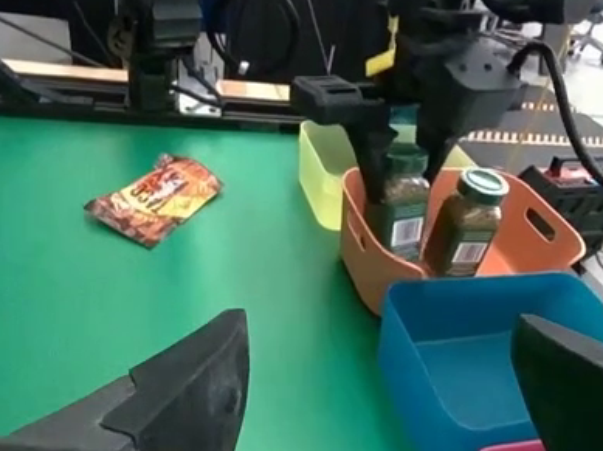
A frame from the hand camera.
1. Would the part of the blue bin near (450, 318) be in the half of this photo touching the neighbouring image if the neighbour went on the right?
yes
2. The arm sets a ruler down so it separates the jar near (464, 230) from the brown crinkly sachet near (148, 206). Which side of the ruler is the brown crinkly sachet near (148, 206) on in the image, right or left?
left
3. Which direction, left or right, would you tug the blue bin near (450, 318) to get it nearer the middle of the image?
left
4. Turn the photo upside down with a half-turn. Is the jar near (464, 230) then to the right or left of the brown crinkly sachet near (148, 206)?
left
